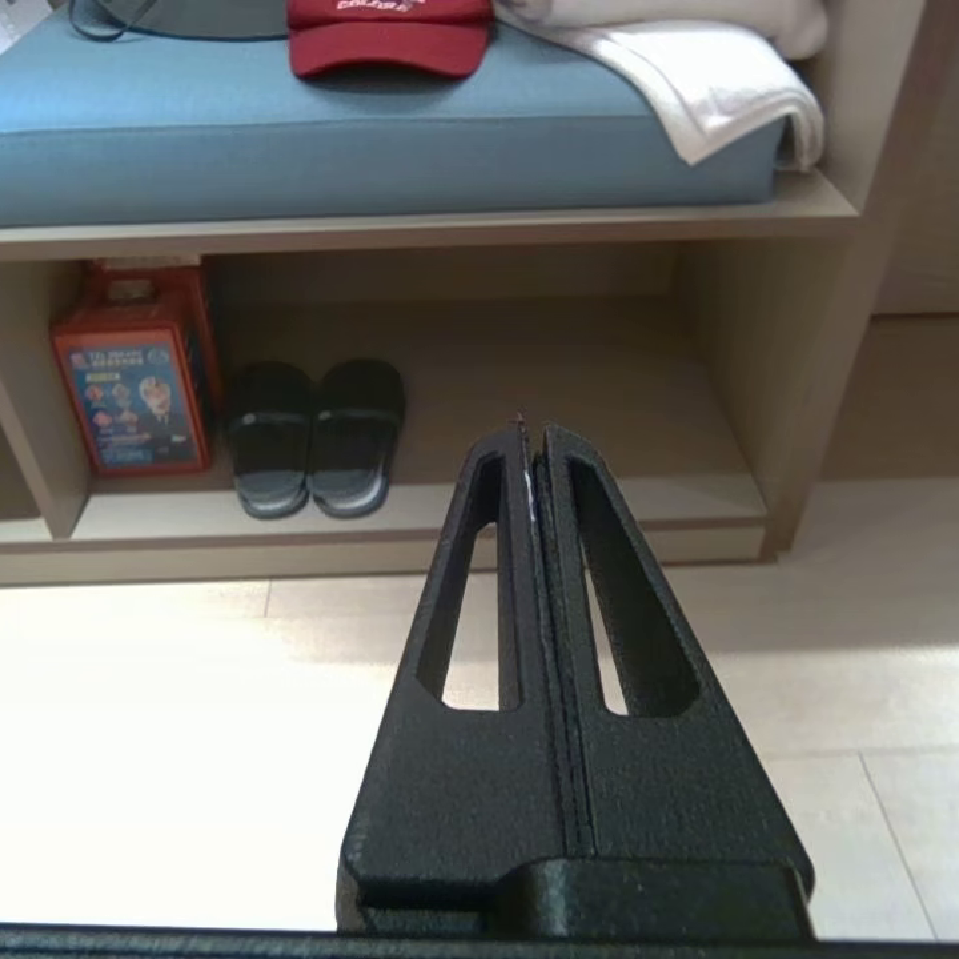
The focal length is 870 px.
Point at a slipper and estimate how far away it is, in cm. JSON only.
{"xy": [361, 394], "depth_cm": 109.9}
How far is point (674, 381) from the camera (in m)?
1.156
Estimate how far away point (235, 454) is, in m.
1.017
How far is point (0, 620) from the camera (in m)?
0.959
